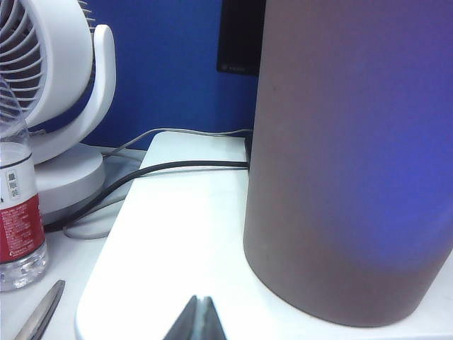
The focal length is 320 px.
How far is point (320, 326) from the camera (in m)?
0.243
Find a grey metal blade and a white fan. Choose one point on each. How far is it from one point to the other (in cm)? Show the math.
Grey metal blade: pixel (39, 312), depth: about 28.5 cm
White fan: pixel (50, 71), depth: about 32.6 cm
Offset in the image plane: about 22.6 cm
Depth offset = 32.6 - 28.5 = 4.1 cm
Straight-line distance = sqrt(offset in the image plane^2 + depth offset^2) = sqrt(22.6^2 + 4.1^2) = 23.0 cm
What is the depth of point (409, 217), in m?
0.202
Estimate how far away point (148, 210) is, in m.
0.353
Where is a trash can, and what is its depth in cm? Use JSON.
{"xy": [354, 163], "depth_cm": 18.9}
